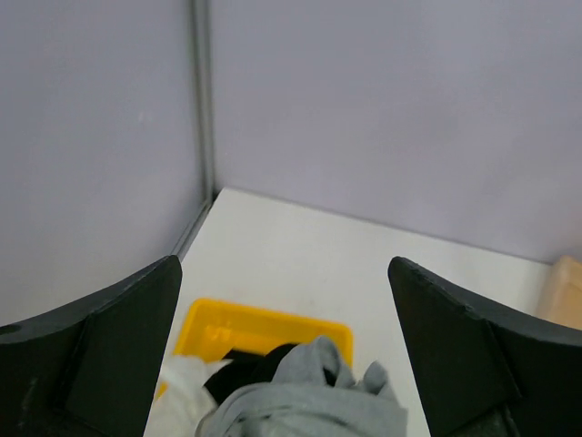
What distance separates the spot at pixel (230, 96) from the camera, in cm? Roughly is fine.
64 cm
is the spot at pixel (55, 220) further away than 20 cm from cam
Yes
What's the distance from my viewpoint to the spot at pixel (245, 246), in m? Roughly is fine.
0.71 m
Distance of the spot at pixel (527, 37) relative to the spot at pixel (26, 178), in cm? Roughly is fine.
63 cm
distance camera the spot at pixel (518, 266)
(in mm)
750 mm
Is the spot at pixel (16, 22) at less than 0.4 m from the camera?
Yes
